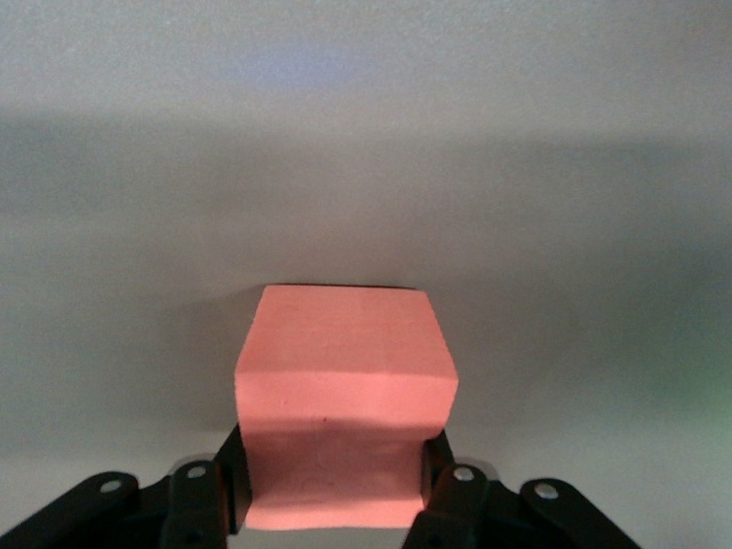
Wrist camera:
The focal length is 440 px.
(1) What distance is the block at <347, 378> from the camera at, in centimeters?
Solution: approx. 12.0cm
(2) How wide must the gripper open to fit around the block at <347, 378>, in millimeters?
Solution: approx. 60mm
